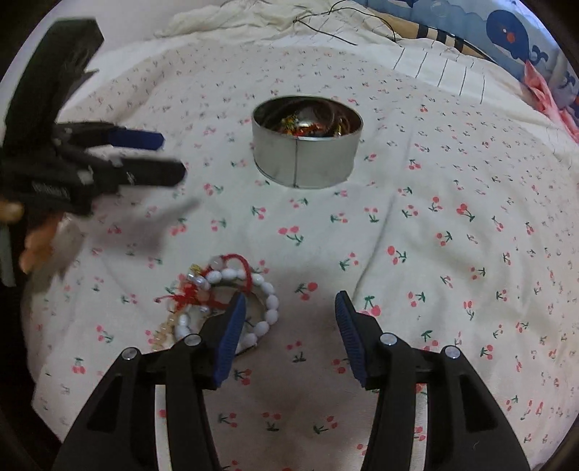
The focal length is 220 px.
Operator: Which sits closer to the camera, point (389, 334) or point (468, 313), in this frame? Tell me briefly.
Robot: Weighing point (389, 334) against point (468, 313) for camera distance, the nearer is point (389, 334).
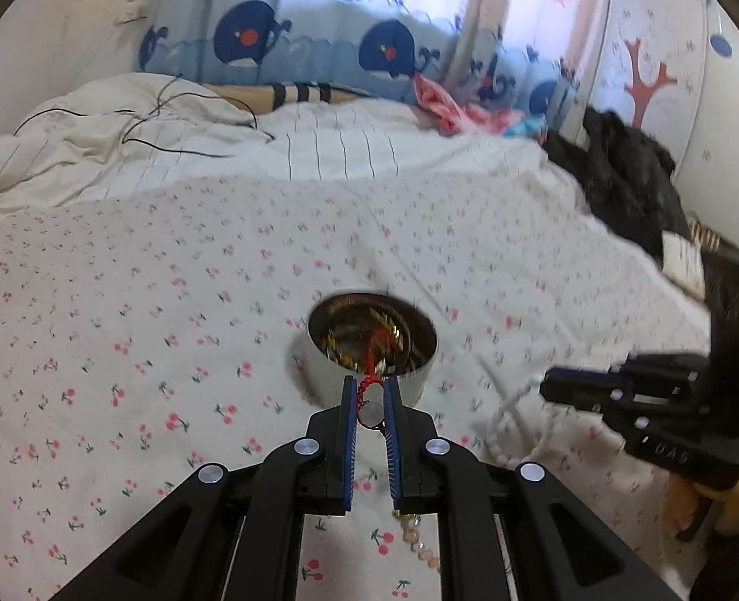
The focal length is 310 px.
Operator: Which sits closer to the camera, point (383, 50) or point (158, 254), in this frame? Tell me briefly.
Robot: Weighing point (383, 50) against point (158, 254) for camera distance, the nearer is point (158, 254).
